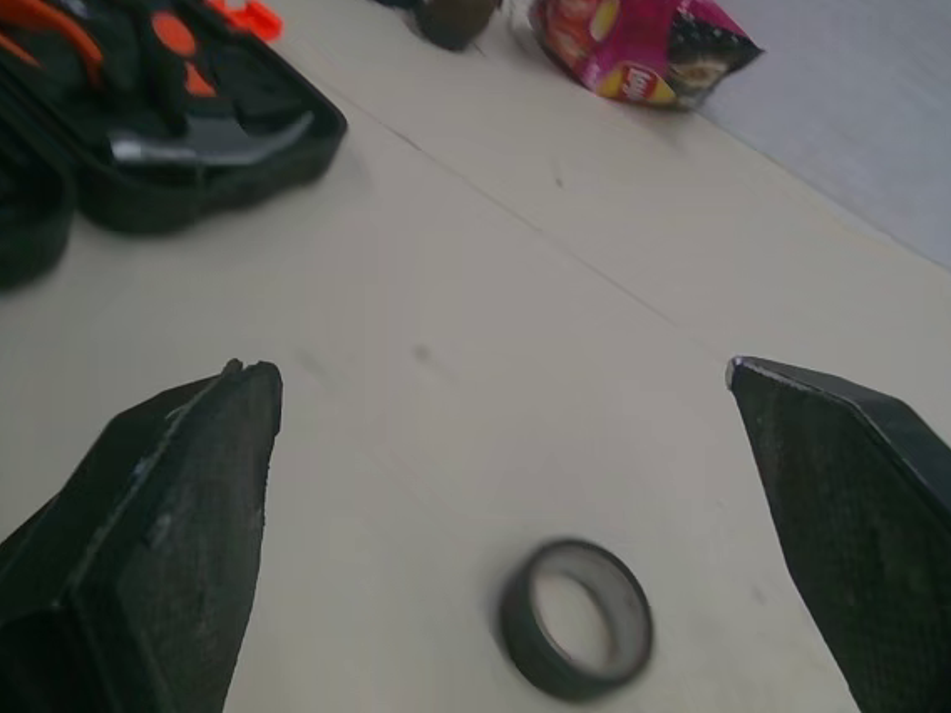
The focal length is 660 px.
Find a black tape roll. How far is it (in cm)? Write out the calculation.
Pixel: (560, 675)
Edges: (522, 568), (632, 678)
Size in the image = √((632 - 522)² + (678 - 568)²) = 156 px
Actual size ≈ 4.9 cm
Distance = focal length · actual size / size in the image = 660 · 4.9 / 156 = 20.7 cm
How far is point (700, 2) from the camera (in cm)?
58.2
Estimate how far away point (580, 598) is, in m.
0.23
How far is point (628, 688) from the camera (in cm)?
21.6
